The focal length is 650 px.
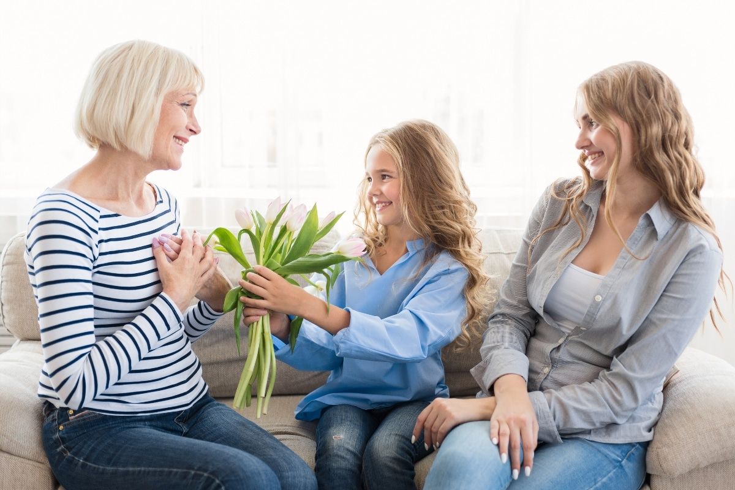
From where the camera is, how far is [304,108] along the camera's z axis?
8.79 feet

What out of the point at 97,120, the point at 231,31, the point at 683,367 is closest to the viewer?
the point at 97,120

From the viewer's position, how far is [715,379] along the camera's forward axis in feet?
5.35

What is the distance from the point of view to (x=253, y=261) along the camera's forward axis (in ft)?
6.97

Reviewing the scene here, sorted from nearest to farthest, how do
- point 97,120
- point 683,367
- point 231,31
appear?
1. point 97,120
2. point 683,367
3. point 231,31

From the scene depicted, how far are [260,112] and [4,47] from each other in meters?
1.06

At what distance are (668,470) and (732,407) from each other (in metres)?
0.22

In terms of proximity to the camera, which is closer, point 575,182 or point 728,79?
point 575,182

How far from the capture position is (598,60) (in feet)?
8.84

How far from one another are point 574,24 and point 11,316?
2341 millimetres

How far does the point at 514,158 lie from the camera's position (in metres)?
2.77

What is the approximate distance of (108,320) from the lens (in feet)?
4.68

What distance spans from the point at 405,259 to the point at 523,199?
41.8 inches

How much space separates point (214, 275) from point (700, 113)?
2.18 meters

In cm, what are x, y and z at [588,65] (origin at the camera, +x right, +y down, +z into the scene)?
(92, -75, 270)

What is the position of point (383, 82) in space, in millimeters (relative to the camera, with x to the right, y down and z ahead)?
(64, -664, 2664)

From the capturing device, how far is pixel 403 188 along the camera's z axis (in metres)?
1.82

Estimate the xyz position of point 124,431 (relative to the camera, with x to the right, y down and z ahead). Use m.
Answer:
(-0.52, 0.40, 1.40)

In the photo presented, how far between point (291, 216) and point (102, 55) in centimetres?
55

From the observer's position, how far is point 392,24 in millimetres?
2639

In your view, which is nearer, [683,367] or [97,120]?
[97,120]

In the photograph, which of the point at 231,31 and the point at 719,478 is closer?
the point at 719,478

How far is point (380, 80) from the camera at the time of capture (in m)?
2.66
